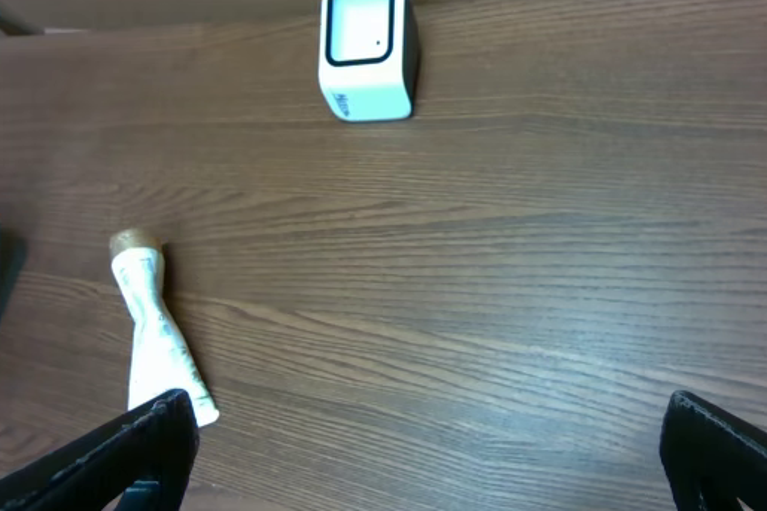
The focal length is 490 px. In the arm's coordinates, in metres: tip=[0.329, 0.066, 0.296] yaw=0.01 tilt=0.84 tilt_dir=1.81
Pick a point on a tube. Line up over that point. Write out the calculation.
Tube: pixel (164, 370)
Going straight down, the gripper lands at: (525, 429)
Error right in the picture ~ -0.319 m
Error up in the picture ~ 0.048 m
Picture right, in the arm's axes = (cos(yaw), sin(yaw)) = (cos(0.01), sin(0.01)) = (1.000, 0.010)
Picture up, in the arm's axes = (-sin(yaw), cos(yaw)) = (-0.010, 1.000)
Move = error right * picture right + error up * picture up = -0.319 * (1.000, 0.010) + 0.048 * (-0.010, 1.000) = (-0.319, 0.045) m
Goal = tip + move = (0.329, 0.066) + (-0.319, 0.045) = (0.010, 0.111) m
Length of the move = sqrt((-0.319)**2 + 0.045**2) = 0.322 m
Already lined up (within 0.02 m)? 0.322 >= 0.02, so no
